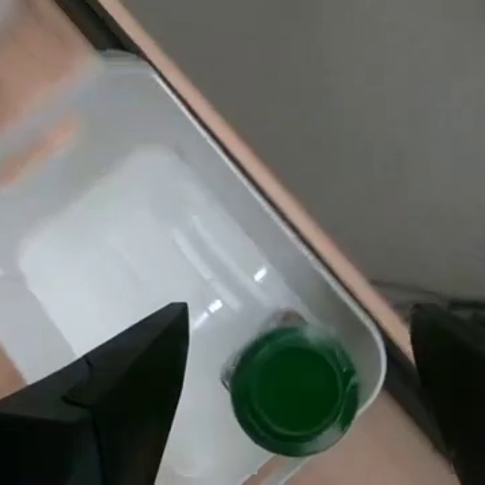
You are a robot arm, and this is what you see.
The distance from the fingertips to the green-lidded jar is 1.9 in.
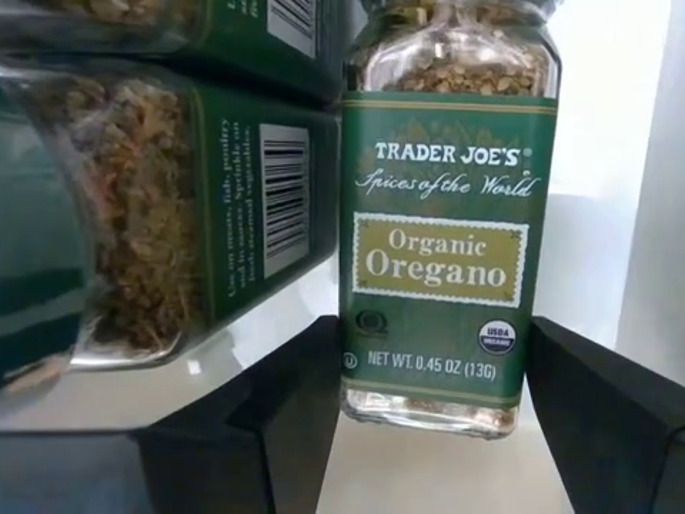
The distance from the fingertips to the green-lidded jar seen at (454, 62) is 2.4 in.
